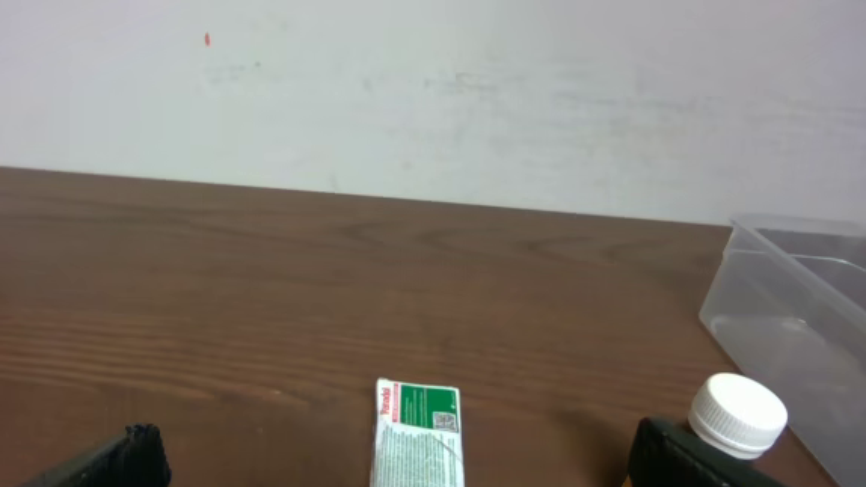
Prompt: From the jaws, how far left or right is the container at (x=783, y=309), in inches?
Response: Roughly 11.1 inches to the right for the container at (x=783, y=309).

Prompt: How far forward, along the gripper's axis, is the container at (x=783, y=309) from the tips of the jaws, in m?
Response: Still 0.230 metres.

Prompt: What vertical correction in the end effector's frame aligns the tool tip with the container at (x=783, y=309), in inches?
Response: For the arm to point straight at the container at (x=783, y=309), its up/down shift in the gripper's frame is 4.1 inches down.

